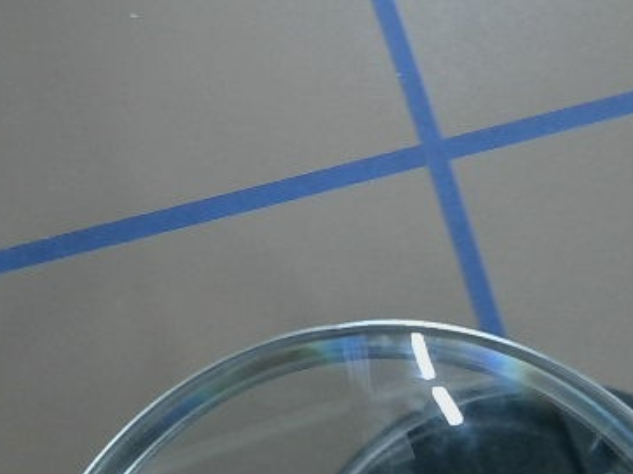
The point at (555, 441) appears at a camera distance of 23 centimetres.
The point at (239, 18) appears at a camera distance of 37 centimetres.
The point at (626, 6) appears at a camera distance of 37 centimetres.
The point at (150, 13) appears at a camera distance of 37 centimetres.
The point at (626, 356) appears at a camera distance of 34 centimetres.
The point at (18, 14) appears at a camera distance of 37 centimetres.
